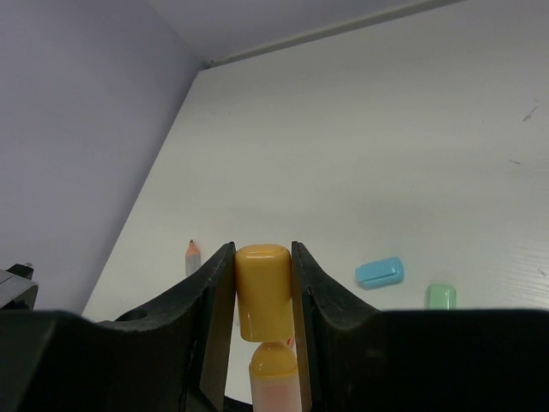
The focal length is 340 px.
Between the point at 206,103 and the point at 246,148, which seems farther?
the point at 206,103

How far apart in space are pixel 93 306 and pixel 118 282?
0.075 metres

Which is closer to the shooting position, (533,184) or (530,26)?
(533,184)

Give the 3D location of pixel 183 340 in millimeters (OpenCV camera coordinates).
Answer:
(-18, 25, 65)

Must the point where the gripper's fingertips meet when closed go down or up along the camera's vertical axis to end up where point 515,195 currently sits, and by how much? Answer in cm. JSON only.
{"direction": "up", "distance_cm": 3.1}

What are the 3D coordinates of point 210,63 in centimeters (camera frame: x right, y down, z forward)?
(-15.5, -34.4, 80.0)

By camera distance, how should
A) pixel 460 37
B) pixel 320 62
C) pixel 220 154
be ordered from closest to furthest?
1. pixel 460 37
2. pixel 320 62
3. pixel 220 154

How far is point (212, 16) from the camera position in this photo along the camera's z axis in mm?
666

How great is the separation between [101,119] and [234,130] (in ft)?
0.888

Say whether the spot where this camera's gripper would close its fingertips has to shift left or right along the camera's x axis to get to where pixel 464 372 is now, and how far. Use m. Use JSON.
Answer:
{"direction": "right", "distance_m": 0.022}

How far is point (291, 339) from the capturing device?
15.1 centimetres

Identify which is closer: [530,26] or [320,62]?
[530,26]

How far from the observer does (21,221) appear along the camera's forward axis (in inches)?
22.49

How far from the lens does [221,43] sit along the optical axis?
72.8 cm

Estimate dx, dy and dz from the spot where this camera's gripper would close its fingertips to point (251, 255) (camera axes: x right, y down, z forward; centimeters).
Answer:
(-0.5, 0.0, -1.3)

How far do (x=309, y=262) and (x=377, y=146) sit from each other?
12.91 inches

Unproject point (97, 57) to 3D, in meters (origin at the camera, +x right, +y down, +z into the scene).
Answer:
(-0.337, -0.285, 0.632)

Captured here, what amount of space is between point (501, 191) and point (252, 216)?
0.978 feet

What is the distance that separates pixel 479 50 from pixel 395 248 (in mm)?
257

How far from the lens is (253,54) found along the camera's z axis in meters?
0.709

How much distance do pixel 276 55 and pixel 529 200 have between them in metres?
0.492

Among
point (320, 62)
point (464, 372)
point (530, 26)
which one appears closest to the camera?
point (464, 372)

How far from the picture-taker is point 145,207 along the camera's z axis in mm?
663

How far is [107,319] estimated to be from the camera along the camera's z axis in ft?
1.882

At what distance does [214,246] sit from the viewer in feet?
1.642

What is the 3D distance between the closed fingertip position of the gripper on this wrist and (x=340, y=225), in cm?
25.9

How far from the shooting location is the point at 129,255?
62.0cm
